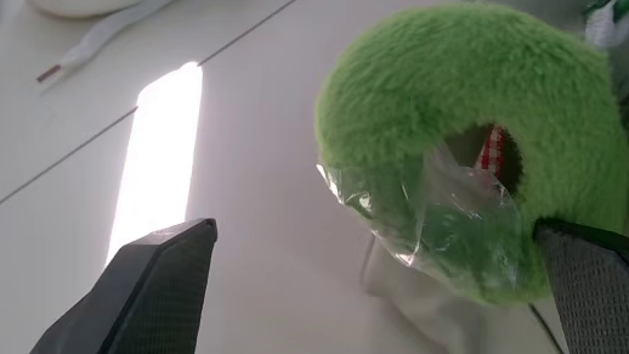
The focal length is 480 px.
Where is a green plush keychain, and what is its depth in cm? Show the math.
Location: (442, 72)
Edges: (347, 49), (616, 231)
Apparent size = √((616 - 347)² + (231 - 49)²) = 325 px
Actual size ≈ 6.6 cm
Depth = focal length · actual size / apparent size = 480 · 6.6 / 325 = 9.7 cm
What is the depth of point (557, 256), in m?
0.092
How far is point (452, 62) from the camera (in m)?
0.088
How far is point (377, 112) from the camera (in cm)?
9.0
